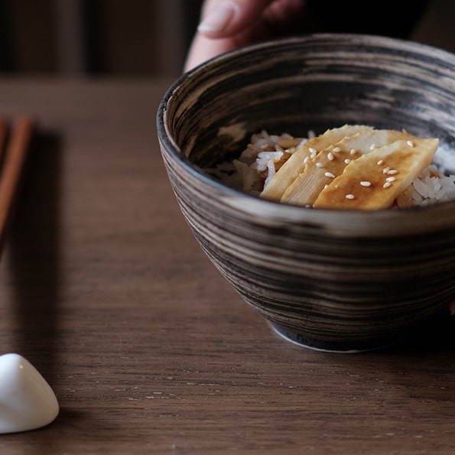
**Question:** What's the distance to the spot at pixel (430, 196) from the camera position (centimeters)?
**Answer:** 41.1 centimetres from the camera.

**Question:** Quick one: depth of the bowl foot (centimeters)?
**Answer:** Depth: 40.4 centimetres.

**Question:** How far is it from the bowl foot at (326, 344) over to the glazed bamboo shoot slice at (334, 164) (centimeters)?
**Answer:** Close to 6.2 centimetres.

